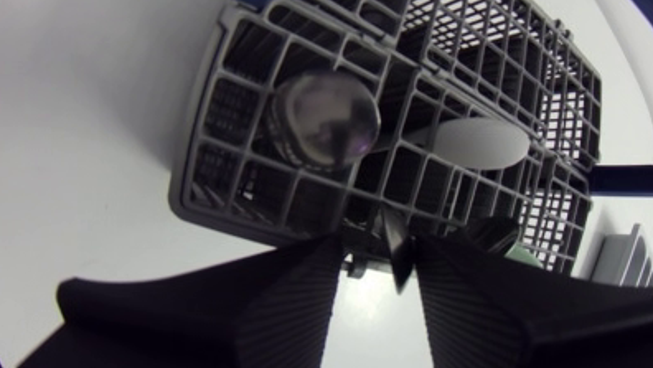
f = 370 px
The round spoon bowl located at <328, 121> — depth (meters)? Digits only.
0.099
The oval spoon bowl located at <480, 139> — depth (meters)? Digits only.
0.117
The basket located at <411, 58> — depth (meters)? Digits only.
0.126
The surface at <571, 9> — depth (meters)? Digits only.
0.371
